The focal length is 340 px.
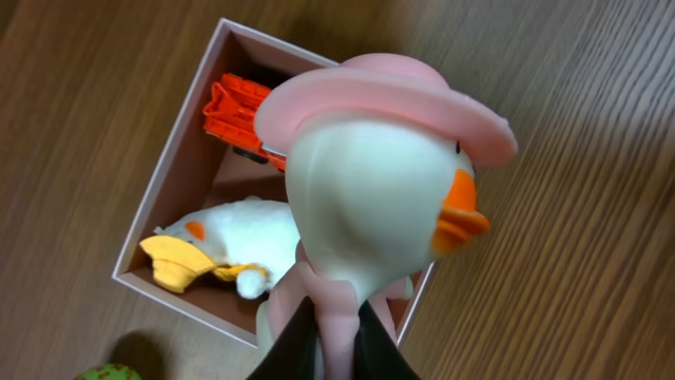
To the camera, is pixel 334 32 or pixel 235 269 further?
pixel 334 32

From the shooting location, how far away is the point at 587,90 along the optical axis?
296mm

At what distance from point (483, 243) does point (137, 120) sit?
34.0cm

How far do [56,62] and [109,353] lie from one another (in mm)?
286

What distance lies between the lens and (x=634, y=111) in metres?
0.29

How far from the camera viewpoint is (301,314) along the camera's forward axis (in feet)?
0.26

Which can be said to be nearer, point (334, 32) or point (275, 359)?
point (275, 359)

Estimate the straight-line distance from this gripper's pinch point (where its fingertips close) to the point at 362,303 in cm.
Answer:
1.5

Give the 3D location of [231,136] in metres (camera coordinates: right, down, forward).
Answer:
(-0.076, -0.039, 0.245)

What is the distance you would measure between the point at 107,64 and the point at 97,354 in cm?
27.9

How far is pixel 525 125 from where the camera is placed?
30.1cm

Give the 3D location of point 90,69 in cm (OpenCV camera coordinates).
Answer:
(-24.1, -11.8, 32.9)

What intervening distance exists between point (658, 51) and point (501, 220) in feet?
0.65

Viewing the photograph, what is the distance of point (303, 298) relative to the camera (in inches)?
3.56

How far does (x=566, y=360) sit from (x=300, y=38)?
14.68 inches

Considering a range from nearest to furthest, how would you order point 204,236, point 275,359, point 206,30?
1. point 275,359
2. point 204,236
3. point 206,30

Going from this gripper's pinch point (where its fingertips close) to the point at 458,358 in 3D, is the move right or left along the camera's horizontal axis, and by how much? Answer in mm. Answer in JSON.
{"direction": "right", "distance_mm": 108}

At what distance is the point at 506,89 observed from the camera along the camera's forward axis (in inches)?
11.88

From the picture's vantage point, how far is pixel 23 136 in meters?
0.33

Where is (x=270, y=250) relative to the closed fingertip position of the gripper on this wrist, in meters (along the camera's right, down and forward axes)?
(-0.047, 0.009, 0.147)

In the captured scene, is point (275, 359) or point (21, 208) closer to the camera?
point (275, 359)

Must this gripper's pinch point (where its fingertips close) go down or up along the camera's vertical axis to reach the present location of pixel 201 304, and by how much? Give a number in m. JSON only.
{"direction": "down", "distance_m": 0.046}

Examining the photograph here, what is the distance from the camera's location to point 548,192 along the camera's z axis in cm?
29.8

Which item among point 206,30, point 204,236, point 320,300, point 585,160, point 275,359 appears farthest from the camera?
point 206,30

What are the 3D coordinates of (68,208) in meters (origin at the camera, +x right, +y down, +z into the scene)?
(-0.262, 0.017, 0.329)

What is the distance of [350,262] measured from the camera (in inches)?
3.33

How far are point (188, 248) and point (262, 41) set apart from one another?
0.489ft
